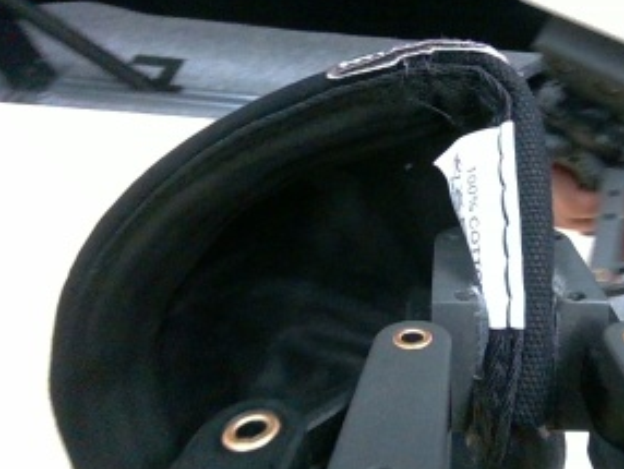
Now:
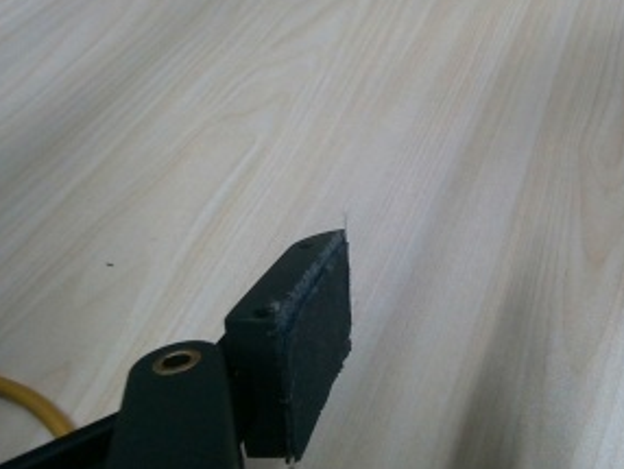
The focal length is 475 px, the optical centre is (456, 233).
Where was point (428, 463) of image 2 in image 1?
out of view
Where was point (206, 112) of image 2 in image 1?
out of view
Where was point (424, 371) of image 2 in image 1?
out of view
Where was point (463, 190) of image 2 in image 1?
out of view
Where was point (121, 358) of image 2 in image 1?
out of view
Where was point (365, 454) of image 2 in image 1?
out of view
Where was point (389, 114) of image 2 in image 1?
out of view
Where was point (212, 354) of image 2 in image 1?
on the gripper
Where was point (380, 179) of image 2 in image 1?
out of view
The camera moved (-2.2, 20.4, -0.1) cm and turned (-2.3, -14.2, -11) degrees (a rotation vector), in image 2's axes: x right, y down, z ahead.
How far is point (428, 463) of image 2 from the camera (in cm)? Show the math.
Same point in image 1: out of view, so can't triangulate
Depth by eye ≈ 14.7 cm
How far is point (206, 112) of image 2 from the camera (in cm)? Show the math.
Same point in image 1: out of view, so can't triangulate
Depth by eye ≈ 22.9 cm
